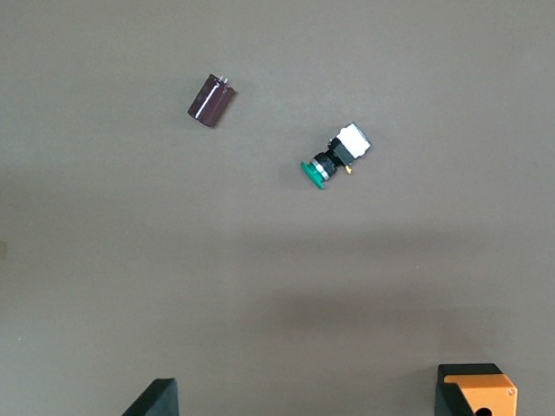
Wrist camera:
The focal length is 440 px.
[request] What distance is the dark purple cylinder from the camera at in inches? No need to be exact. Digits only.
[reply] 19
[request] What's the end-to-end length of the dark purple cylinder in inches? No need to be exact. Digits only.
[reply] 2
